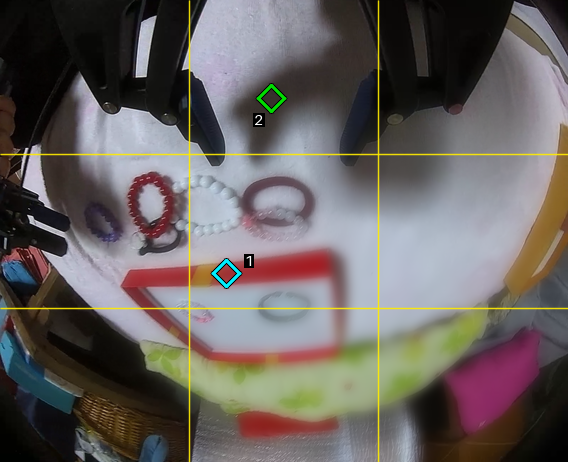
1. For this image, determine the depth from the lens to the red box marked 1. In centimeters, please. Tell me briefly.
I'd say 20.3 cm.
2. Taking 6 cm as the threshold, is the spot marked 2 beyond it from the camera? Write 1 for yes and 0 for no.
1
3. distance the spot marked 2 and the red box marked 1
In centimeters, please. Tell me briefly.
15.9 cm or so.
